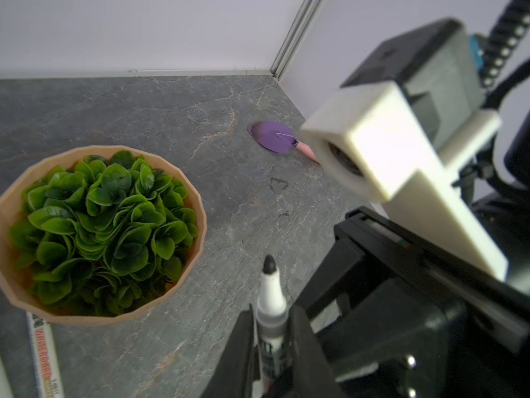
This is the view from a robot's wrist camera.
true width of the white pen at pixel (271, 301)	1.1 cm
